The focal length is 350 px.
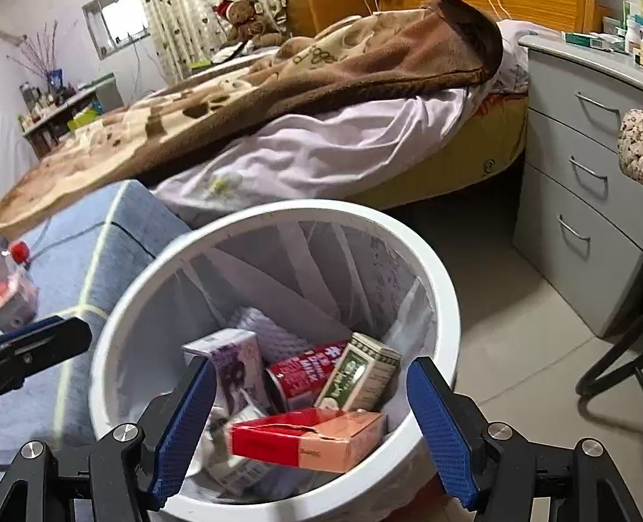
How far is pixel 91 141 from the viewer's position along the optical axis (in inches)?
41.85

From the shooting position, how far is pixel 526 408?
0.555 metres

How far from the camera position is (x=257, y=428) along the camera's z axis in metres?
0.147

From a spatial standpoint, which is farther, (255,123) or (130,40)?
(130,40)

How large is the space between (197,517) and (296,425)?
6.7 cm

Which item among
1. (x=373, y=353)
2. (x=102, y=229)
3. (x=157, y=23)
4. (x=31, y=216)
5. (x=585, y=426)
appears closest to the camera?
(x=373, y=353)

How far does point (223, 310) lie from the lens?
30.4cm

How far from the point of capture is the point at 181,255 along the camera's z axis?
27.2 cm

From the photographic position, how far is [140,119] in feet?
3.319

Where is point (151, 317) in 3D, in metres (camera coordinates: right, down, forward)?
(-0.136, 0.044, 0.249)

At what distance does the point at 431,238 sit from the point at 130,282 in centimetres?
82.1

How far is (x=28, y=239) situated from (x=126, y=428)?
57.3 cm

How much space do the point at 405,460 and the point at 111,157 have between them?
98.6 cm

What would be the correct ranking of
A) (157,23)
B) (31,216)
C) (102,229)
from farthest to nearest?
(157,23)
(31,216)
(102,229)

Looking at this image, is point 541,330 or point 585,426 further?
point 541,330

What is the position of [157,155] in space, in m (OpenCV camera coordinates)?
(-0.296, -0.196, 0.560)

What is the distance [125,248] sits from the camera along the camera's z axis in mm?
366

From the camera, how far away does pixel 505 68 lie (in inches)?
22.46

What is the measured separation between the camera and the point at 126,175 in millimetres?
548

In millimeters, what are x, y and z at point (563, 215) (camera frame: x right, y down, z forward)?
(541, -107, 631)

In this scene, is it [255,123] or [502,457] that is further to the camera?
[255,123]

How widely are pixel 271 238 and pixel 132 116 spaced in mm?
1161

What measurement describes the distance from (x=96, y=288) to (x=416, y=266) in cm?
28.7
